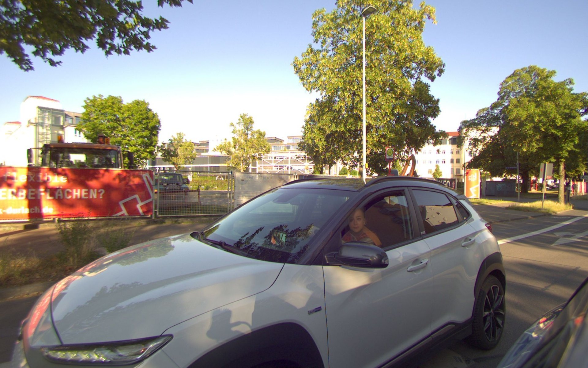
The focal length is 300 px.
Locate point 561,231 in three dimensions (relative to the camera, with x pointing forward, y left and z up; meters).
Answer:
(10.07, -9.00, -1.63)

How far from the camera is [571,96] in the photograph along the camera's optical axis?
19.7m

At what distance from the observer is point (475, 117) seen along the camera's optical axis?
1563 inches

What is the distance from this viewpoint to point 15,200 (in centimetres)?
842

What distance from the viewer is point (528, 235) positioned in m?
9.09

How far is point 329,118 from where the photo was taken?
54.3 feet

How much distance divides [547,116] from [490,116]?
70.8ft

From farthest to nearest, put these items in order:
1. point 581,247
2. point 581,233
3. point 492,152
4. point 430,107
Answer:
point 492,152
point 430,107
point 581,233
point 581,247

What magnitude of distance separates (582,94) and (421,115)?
1205 centimetres

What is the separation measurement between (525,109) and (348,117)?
42.7 ft

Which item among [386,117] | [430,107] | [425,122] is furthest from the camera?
[386,117]

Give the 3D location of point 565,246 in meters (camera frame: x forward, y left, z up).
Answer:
(7.49, -6.79, -1.57)

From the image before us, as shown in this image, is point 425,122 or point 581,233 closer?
point 581,233

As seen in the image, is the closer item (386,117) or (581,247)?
(581,247)

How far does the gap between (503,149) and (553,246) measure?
117 feet

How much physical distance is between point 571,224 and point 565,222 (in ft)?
2.98

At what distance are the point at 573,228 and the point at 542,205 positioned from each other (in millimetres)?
9977

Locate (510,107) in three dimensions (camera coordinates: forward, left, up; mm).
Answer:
(22896, -16565, 5281)

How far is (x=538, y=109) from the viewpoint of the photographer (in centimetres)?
2066

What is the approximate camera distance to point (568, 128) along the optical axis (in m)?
20.4

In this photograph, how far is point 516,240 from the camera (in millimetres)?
8465

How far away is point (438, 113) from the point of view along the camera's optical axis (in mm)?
15531

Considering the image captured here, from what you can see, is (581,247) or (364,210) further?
(581,247)
